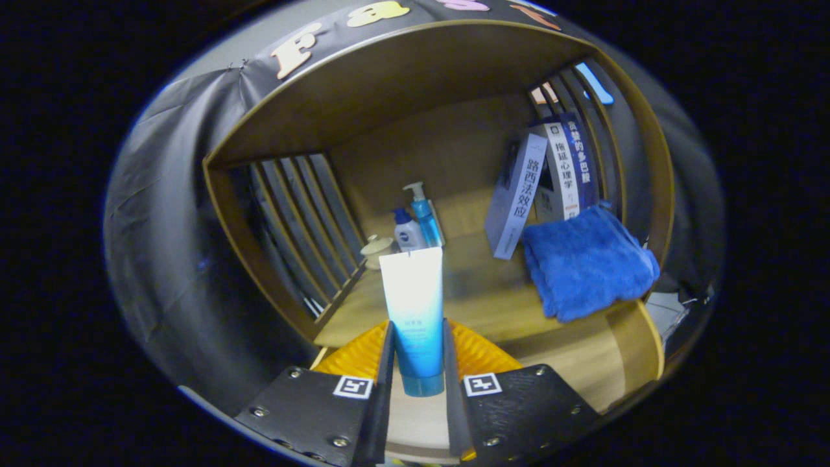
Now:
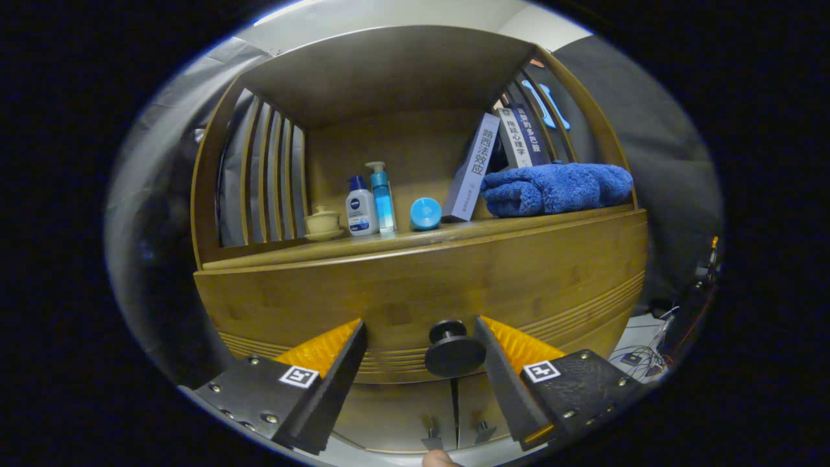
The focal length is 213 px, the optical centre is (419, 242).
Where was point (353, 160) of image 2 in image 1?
[386, 175]
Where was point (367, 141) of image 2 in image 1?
[395, 153]
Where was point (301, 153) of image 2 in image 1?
[330, 176]
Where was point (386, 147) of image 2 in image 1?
[418, 156]
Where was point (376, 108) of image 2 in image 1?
[390, 114]
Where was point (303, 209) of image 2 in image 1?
[355, 234]
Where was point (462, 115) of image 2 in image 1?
[499, 106]
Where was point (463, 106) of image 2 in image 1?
[493, 91]
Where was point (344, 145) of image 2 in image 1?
[372, 161]
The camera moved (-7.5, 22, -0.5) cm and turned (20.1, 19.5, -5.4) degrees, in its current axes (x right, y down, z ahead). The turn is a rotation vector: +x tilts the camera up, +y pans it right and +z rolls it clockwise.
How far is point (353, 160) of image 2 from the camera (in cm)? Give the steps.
Match in image 1: (386, 175)
Lens distortion: too large to triangulate
Depth by eye: about 49.7 cm
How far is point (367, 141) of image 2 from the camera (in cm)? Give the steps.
Match in image 1: (395, 153)
Lens distortion: too large to triangulate
Depth by eye: about 49.2 cm
